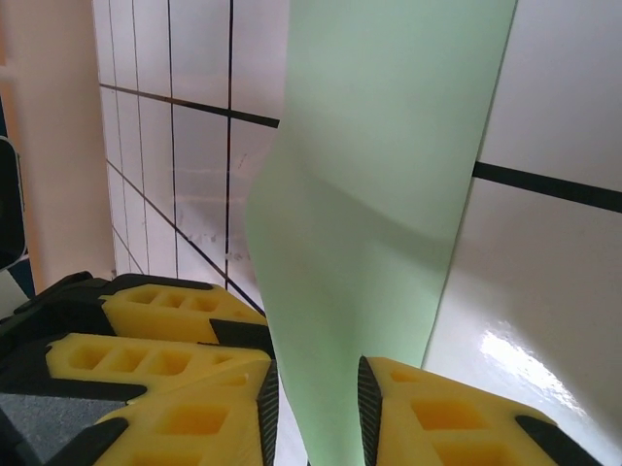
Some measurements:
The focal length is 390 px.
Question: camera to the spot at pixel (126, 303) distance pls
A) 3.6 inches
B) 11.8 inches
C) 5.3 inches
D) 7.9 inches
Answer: C) 5.3 inches

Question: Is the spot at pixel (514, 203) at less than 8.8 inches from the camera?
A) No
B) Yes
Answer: B) Yes

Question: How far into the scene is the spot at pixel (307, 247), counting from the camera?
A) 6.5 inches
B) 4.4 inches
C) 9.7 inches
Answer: A) 6.5 inches

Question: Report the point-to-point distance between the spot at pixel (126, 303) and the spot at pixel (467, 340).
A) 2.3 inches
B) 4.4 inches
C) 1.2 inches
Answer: B) 4.4 inches

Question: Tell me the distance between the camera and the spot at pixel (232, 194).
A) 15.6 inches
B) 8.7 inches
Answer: B) 8.7 inches

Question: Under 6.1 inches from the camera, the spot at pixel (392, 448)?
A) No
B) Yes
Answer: B) Yes

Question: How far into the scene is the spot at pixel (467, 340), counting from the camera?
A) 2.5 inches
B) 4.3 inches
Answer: B) 4.3 inches

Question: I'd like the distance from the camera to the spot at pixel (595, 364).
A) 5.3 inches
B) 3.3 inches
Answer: B) 3.3 inches

